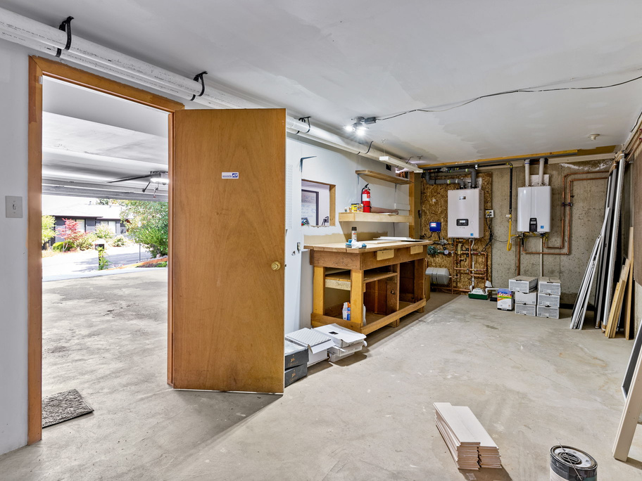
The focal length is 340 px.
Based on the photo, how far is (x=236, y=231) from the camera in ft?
8.59

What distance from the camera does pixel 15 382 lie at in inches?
74.7

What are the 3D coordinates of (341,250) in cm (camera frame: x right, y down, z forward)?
(21, 11, 361)

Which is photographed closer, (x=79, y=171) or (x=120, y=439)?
(x=120, y=439)

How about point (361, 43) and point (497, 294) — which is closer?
point (361, 43)

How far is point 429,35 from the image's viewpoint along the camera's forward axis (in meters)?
2.06

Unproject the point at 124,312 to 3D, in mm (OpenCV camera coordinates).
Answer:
(-2948, 1081, 4993)

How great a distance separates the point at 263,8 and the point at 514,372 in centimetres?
342

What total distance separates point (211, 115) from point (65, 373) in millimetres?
2590

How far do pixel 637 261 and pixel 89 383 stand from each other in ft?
18.0

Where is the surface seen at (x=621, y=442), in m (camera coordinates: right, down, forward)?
(1.69, 1.14, 1.92)

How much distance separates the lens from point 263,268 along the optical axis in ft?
8.61

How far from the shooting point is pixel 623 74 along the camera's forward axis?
2.61m

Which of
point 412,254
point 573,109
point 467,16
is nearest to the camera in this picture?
point 467,16

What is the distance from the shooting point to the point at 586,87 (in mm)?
2845

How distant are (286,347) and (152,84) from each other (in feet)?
7.61

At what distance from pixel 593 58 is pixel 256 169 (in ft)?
8.21

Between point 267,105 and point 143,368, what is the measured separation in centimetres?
273

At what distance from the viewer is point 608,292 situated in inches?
174

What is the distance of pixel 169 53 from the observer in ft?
7.51

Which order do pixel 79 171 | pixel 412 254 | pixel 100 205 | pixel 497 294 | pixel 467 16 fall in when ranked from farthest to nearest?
pixel 100 205 → pixel 79 171 → pixel 497 294 → pixel 412 254 → pixel 467 16

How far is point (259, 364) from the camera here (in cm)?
263

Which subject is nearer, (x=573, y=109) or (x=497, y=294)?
(x=573, y=109)
